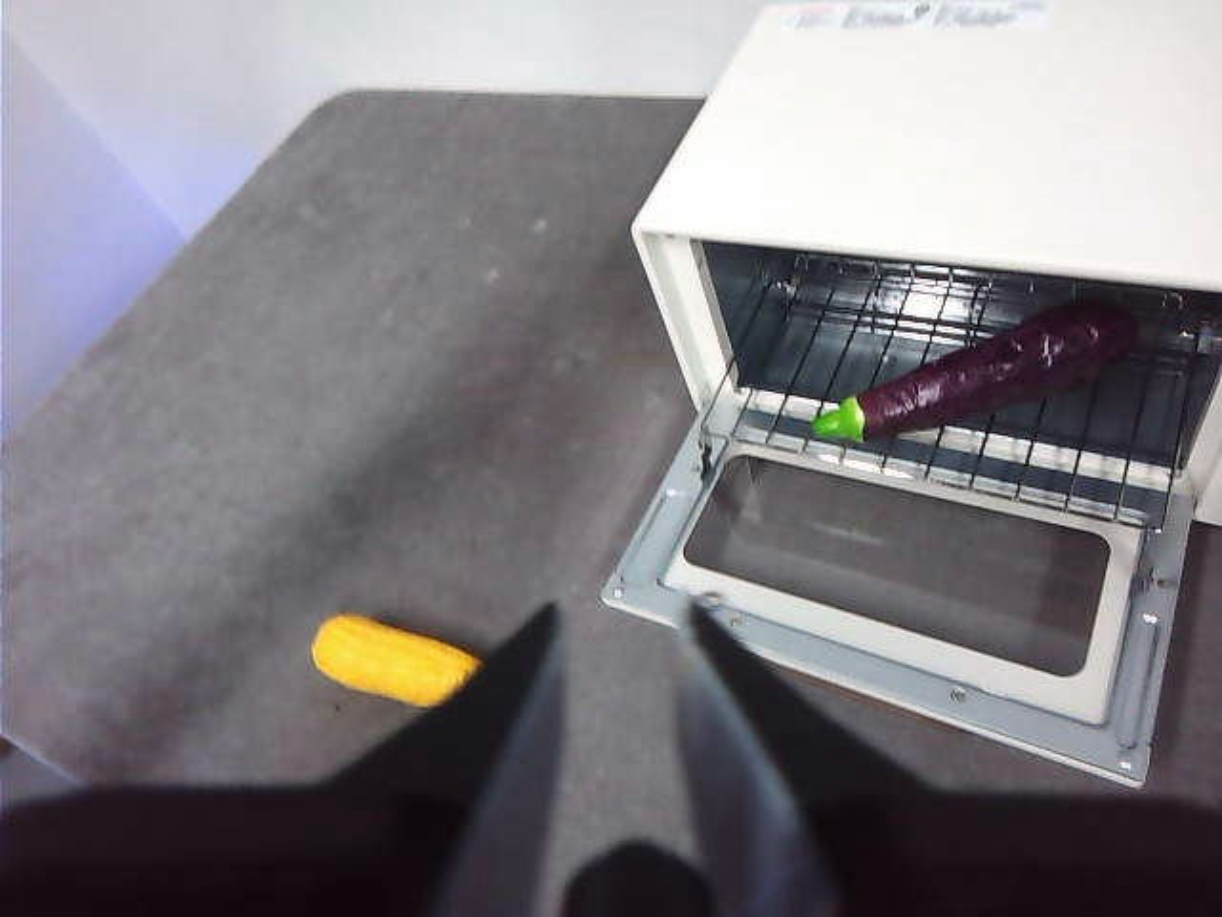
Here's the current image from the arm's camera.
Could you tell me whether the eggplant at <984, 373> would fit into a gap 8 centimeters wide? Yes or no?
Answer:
yes
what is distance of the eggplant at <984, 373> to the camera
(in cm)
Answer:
~44.9 centimeters
